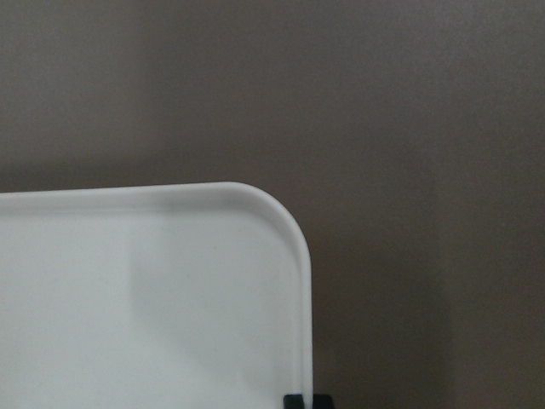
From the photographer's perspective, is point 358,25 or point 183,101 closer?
point 358,25

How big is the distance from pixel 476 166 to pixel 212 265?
12.4 cm

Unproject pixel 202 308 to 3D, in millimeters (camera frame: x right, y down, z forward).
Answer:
(-32, 47, 176)

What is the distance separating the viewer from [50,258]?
0.630ft

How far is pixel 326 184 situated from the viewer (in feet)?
0.623

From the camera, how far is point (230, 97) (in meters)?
0.206

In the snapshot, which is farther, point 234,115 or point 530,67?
point 234,115

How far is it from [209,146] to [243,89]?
0.113 ft

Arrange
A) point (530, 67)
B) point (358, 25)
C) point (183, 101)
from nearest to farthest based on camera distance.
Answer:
point (530, 67)
point (358, 25)
point (183, 101)

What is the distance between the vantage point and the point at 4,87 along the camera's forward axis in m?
0.251

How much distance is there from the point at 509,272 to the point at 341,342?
79 millimetres

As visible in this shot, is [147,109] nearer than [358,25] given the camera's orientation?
No

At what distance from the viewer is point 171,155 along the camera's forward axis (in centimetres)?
21.5

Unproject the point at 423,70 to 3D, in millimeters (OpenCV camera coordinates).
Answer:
(68, -61, 179)

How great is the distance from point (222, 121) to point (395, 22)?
0.096 metres

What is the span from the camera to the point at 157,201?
18.1 centimetres

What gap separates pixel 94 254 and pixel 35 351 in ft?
0.179

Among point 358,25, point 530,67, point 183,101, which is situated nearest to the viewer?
point 530,67

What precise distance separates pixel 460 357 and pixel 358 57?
0.470 ft

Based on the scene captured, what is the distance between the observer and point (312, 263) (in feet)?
0.623

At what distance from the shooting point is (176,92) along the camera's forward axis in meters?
0.215

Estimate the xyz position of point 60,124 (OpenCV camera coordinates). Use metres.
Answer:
(-0.129, -0.047, 0.237)

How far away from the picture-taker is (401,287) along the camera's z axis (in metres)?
0.178
